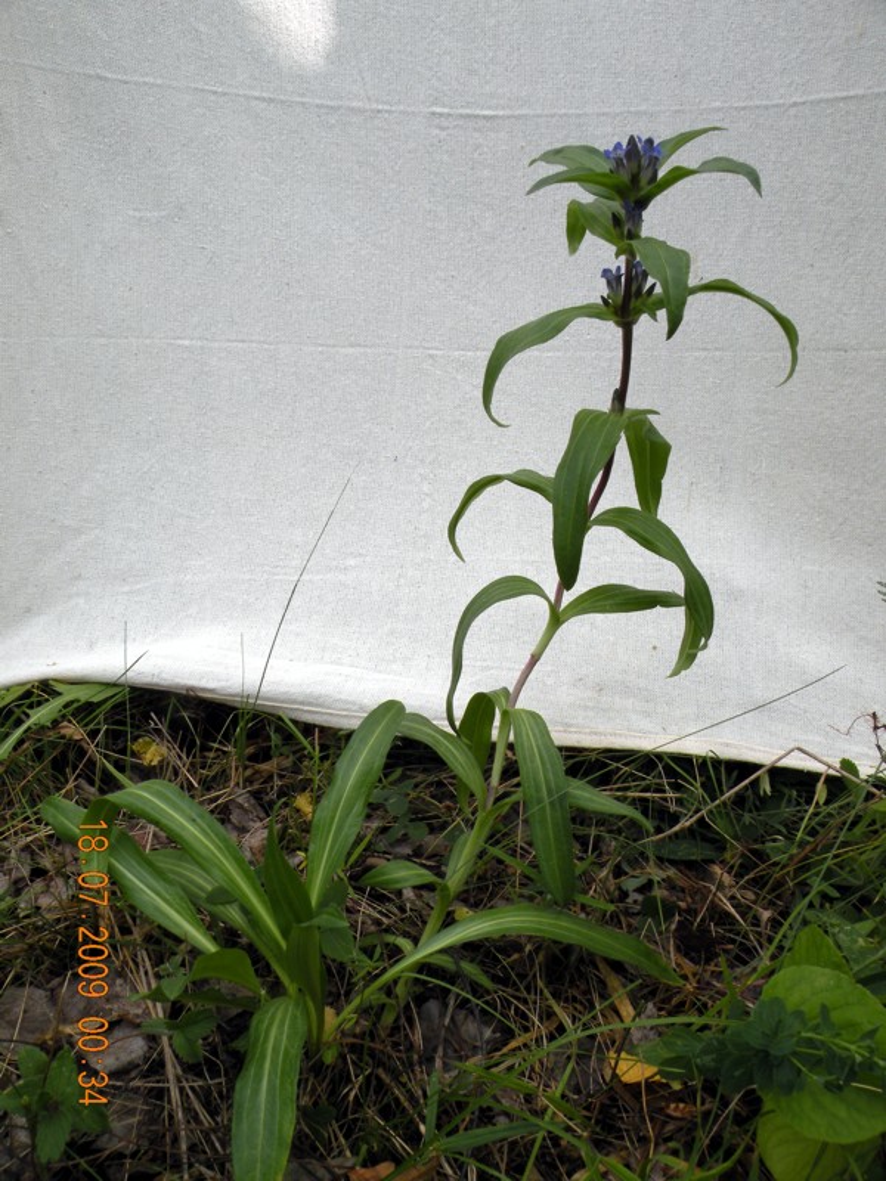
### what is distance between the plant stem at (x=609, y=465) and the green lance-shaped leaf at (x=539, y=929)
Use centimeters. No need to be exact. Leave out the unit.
21

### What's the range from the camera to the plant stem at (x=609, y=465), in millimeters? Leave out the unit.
735

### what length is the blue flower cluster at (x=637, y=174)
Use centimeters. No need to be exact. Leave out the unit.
4

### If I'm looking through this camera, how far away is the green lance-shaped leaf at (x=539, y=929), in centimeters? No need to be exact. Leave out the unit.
71

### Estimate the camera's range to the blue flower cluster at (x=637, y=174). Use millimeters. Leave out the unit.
691

